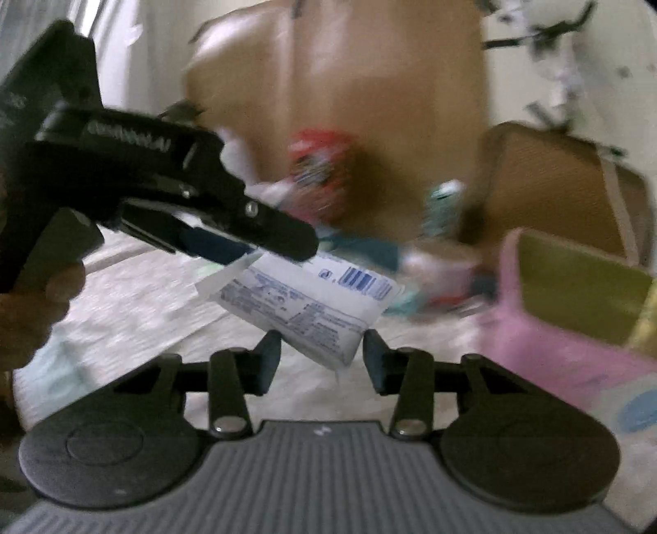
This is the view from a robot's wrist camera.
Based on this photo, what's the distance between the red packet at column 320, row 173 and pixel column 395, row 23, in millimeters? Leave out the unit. 349
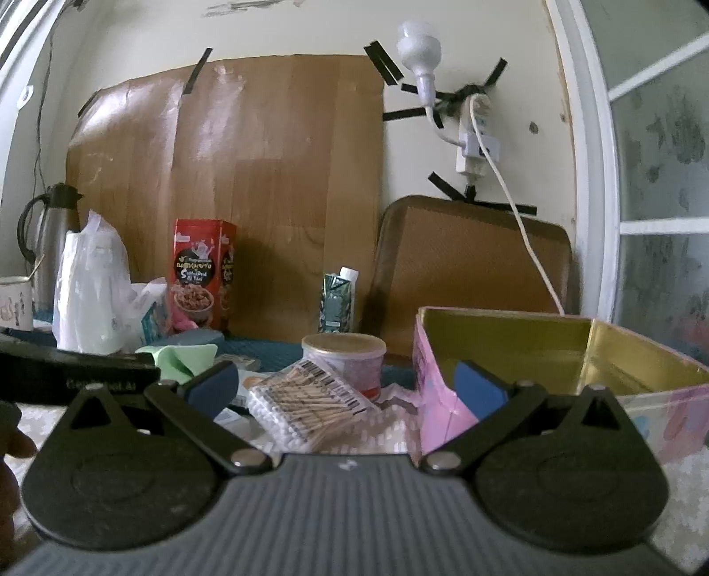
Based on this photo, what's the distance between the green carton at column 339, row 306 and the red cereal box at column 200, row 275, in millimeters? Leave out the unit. 220
